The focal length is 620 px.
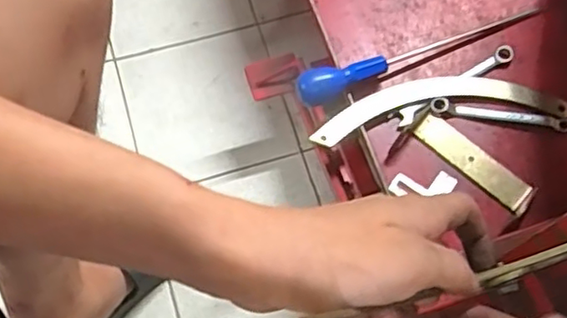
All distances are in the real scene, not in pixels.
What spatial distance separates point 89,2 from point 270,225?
0.583 ft

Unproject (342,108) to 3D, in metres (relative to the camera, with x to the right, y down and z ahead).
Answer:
(0.058, -0.049, 0.604)

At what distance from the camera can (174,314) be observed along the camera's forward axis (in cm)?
72.5

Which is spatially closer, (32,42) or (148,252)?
(148,252)

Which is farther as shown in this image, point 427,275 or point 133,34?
point 133,34

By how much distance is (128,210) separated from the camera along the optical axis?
24.8 centimetres

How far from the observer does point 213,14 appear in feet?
2.799

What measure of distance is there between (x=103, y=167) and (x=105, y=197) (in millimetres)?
12

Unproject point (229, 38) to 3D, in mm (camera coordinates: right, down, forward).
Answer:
(-73, -163, 844)

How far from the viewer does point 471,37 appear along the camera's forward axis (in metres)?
0.638

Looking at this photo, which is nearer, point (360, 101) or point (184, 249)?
point (184, 249)

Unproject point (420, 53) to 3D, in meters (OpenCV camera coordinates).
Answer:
(0.140, -0.109, 0.635)

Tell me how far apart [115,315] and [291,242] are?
1.716 ft

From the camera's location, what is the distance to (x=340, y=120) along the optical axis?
0.597 m

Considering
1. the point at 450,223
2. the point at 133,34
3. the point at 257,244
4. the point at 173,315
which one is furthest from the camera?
the point at 133,34

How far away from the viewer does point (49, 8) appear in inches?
12.45

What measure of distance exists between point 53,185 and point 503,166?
1.520 feet

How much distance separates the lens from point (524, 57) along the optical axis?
63.1cm

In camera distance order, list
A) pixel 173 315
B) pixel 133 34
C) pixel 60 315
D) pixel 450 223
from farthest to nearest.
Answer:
pixel 133 34
pixel 173 315
pixel 60 315
pixel 450 223

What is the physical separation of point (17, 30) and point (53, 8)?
0.021 meters

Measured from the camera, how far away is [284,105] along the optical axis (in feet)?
2.664

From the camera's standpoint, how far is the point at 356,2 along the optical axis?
65.3 cm

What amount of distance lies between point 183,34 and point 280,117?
0.584 ft
